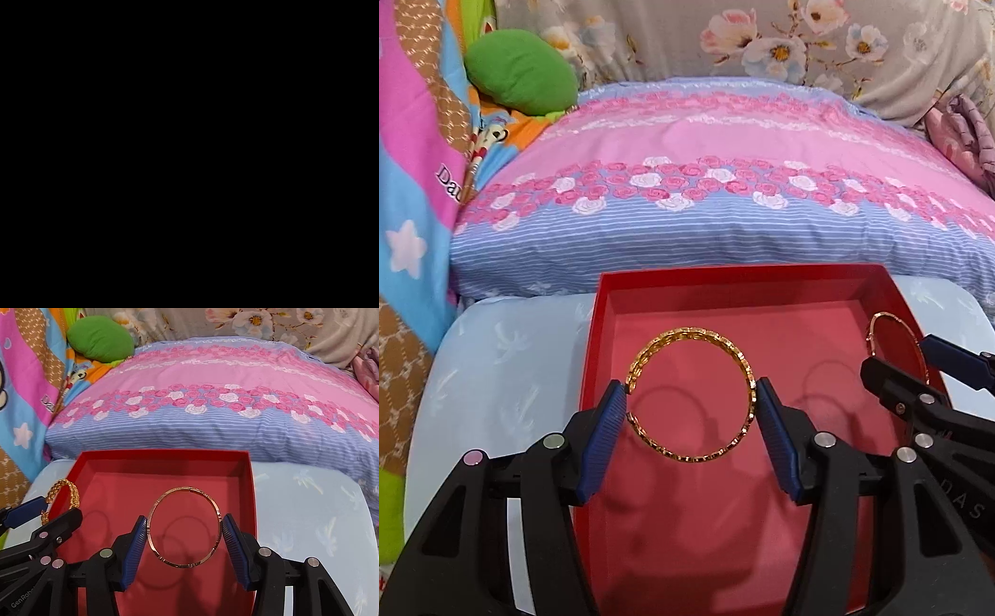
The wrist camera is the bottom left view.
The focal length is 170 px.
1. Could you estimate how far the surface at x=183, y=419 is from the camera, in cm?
It's roughly 27.3 centimetres from the lens.
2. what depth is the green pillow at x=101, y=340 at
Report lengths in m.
I'd say 0.526 metres.
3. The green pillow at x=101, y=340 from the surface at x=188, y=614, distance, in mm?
I get 870 millimetres.
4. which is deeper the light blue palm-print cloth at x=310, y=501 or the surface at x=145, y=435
The surface at x=145, y=435, by depth.
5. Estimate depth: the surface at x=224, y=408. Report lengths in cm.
The depth is 28.3 centimetres.
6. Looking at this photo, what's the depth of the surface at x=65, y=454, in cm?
35.0 centimetres.
